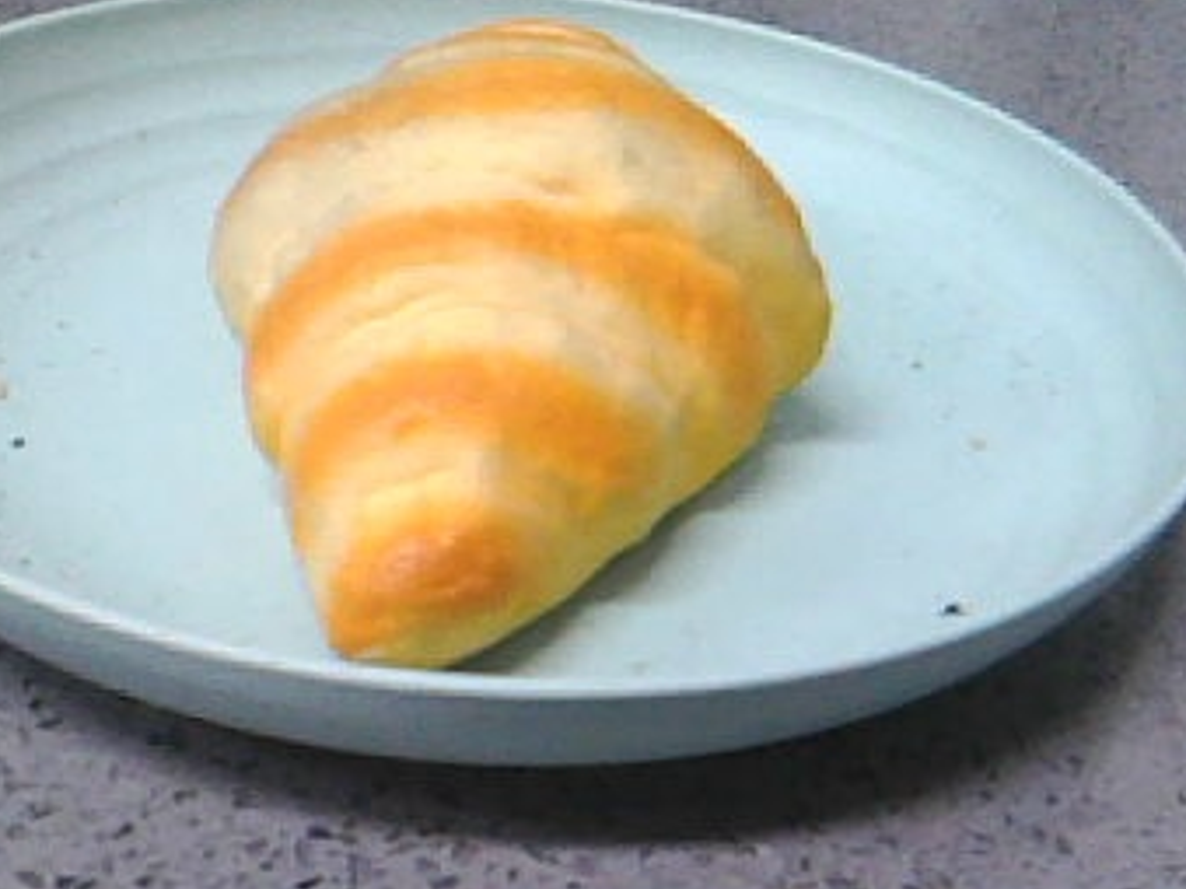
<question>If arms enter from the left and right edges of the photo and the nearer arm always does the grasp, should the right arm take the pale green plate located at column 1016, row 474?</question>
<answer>yes</answer>
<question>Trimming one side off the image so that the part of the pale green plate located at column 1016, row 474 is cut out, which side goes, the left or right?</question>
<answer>right</answer>
